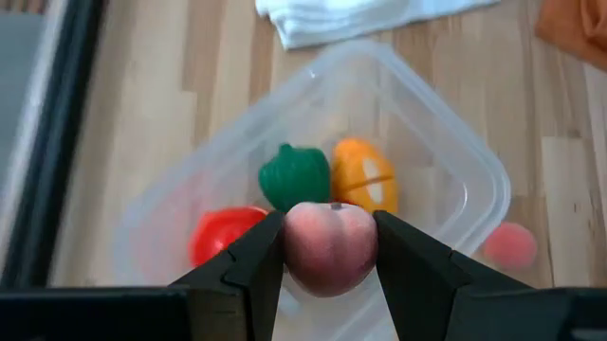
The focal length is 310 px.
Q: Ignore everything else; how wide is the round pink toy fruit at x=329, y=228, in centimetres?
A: Just about 2.8 centimetres.
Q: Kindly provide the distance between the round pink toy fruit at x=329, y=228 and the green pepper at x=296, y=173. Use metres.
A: I'd say 0.103 metres.
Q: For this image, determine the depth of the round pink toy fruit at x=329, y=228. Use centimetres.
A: I'd estimate 9.0 centimetres.
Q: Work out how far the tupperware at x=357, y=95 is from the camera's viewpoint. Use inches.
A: I'd estimate 9.7 inches.
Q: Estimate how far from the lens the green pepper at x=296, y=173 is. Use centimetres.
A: I'd estimate 19.1 centimetres.
